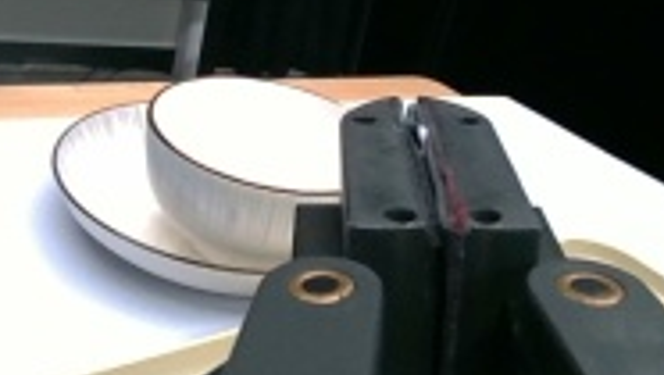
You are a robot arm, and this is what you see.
Depth reading at the point at <533, 162>?
About 611 mm.
I need to know if the point at <51, 255> is closer than 500 mm to the camera.
Yes.
Which is the far one, the point at <473, 337> or the point at <508, 51>?
The point at <508, 51>.
Can you tell me whether the point at <83, 369> or the point at <190, 94> is closer to the camera?
The point at <83, 369>.
What's the distance from my viewpoint to the point at <369, 248>?
About 82 mm.
